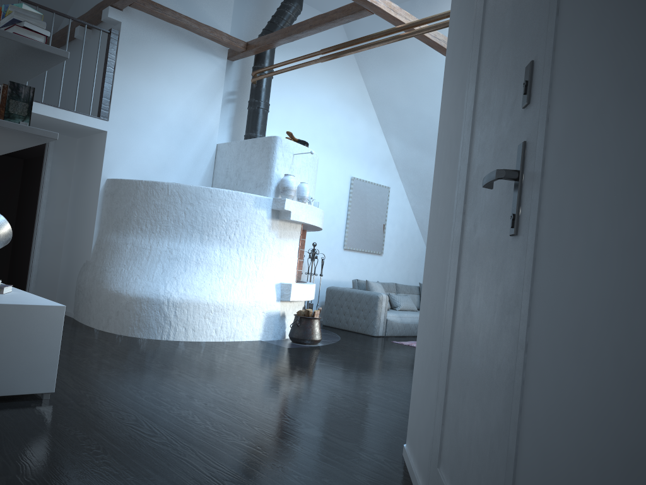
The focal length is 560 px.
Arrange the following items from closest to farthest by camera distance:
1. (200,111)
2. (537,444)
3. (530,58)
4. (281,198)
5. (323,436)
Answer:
(537,444) → (530,58) → (323,436) → (281,198) → (200,111)

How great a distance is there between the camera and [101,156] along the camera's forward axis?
20.6ft

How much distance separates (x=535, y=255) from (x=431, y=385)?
1.23m

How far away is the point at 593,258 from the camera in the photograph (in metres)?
0.86

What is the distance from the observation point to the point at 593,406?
2.65 ft

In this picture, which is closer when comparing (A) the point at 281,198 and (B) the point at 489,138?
(B) the point at 489,138

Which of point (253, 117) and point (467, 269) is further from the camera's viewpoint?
point (253, 117)

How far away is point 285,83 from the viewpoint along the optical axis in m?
8.16

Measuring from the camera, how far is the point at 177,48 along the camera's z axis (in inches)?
266

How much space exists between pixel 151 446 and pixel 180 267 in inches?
134

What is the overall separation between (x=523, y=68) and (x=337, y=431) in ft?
7.30

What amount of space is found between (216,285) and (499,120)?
4.58 meters

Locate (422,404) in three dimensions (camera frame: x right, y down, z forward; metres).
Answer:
(0.43, 0.69, 2.40)

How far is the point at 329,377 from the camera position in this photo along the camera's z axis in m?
4.51

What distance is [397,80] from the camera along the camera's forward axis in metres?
8.85

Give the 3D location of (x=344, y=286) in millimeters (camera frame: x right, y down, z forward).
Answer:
(358, 720, 9192)

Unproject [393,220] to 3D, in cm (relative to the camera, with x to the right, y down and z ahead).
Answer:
(127, -39, 998)

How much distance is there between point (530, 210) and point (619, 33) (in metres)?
0.42

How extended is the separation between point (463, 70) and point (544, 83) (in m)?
1.16

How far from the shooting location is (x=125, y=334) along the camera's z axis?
5.46 m

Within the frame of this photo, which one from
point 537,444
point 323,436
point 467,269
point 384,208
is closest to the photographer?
point 537,444

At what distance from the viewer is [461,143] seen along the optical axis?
211cm
